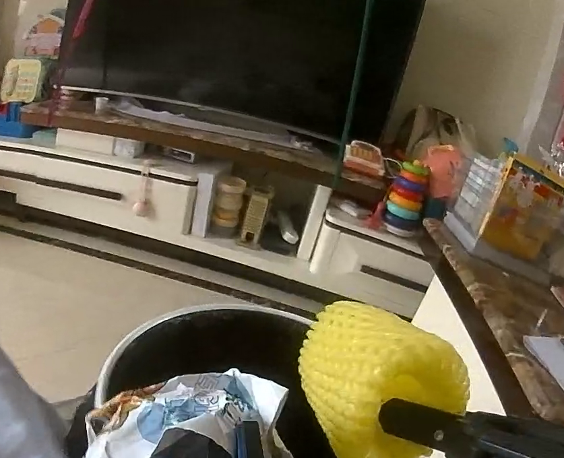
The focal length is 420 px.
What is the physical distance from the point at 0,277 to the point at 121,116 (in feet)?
1.862

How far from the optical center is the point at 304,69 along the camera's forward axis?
1185 millimetres

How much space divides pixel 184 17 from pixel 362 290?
982 mm

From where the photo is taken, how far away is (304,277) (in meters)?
1.238

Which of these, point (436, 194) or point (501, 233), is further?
point (436, 194)

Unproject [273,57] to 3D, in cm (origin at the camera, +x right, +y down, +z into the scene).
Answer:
(-1.1, -51.1, 117.9)

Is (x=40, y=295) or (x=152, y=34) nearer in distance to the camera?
(x=40, y=295)

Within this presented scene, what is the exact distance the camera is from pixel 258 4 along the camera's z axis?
112.1 centimetres

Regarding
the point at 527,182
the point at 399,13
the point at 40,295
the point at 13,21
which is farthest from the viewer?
the point at 13,21

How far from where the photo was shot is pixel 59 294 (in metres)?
0.927

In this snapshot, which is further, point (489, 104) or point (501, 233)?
point (489, 104)

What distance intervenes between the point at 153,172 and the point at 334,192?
0.515m

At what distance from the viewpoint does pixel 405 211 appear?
1171 millimetres

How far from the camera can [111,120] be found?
1.113 metres

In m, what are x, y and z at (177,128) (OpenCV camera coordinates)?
(-0.280, -0.291, 1.142)

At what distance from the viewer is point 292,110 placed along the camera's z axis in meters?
1.240

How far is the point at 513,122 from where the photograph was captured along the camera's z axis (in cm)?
139.1

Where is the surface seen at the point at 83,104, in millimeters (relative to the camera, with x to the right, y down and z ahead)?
(-598, -425, 1199)

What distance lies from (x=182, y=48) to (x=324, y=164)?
55.1 cm

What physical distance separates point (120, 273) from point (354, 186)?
0.690m

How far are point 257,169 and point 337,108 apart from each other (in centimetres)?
30.4

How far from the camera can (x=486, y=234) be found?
81.0 centimetres

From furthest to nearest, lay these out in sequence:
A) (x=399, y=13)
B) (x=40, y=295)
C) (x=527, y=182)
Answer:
1. (x=399, y=13)
2. (x=40, y=295)
3. (x=527, y=182)
